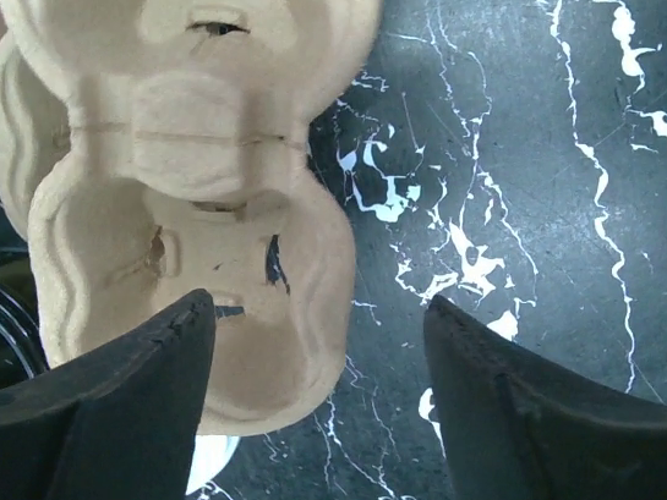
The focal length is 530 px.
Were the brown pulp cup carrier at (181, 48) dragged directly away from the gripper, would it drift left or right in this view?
Left.

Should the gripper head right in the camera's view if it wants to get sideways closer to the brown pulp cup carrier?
No.

